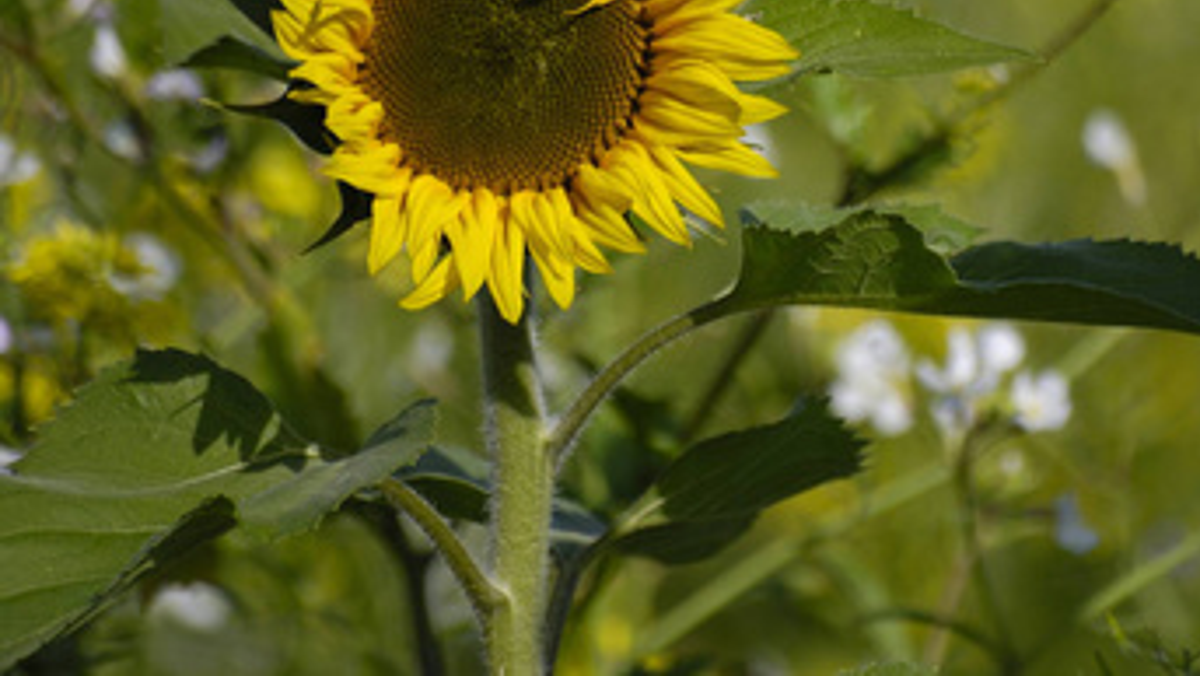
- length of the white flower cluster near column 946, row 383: 8.6 centimeters
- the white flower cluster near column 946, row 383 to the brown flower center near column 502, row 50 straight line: 31.7 centimeters
